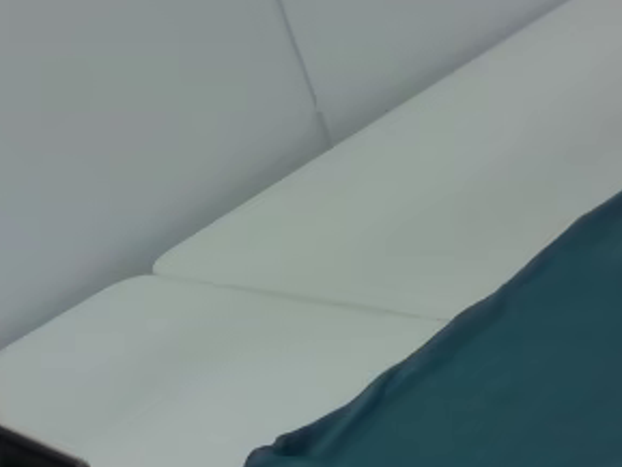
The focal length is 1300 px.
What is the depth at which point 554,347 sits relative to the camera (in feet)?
2.049

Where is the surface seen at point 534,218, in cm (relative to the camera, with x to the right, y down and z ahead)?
(13.1, -0.9, 78.6)

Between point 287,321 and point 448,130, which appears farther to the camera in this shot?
point 448,130

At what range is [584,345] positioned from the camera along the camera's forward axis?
61.7cm

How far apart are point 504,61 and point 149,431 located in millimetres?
547

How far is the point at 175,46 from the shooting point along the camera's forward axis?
100.4cm

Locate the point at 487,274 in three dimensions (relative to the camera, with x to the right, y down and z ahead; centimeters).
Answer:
(9.7, 2.3, 73.7)

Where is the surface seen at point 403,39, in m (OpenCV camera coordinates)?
(0.079, -0.166, 1.128)

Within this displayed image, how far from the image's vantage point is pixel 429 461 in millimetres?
571

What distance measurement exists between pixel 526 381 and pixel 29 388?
35.3cm

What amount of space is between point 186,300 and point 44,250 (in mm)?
148

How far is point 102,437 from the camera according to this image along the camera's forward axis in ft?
2.348

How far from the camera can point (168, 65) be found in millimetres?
1003

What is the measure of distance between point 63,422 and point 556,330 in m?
0.292

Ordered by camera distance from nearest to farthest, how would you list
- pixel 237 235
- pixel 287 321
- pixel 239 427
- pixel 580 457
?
pixel 580 457
pixel 239 427
pixel 287 321
pixel 237 235

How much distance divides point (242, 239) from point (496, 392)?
370mm

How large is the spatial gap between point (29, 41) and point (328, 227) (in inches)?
10.15

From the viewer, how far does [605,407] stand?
563 mm

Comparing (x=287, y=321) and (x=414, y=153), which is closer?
(x=287, y=321)

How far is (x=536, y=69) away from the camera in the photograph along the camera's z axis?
1.064 m

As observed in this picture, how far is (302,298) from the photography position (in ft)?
2.625

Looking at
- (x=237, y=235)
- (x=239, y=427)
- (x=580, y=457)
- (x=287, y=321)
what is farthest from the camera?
(x=237, y=235)
